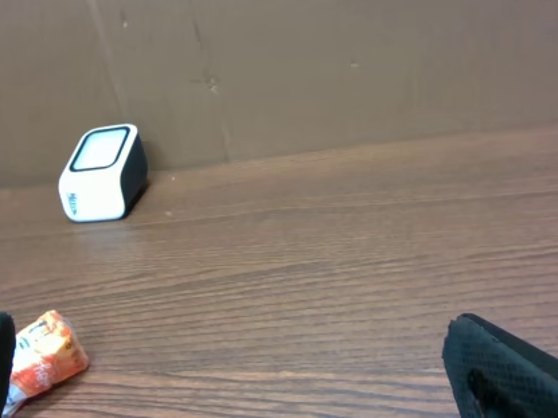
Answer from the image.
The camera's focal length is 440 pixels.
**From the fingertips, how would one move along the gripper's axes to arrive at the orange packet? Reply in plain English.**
13.8 centimetres left, 18.0 centimetres down and 15.7 centimetres forward to get there.

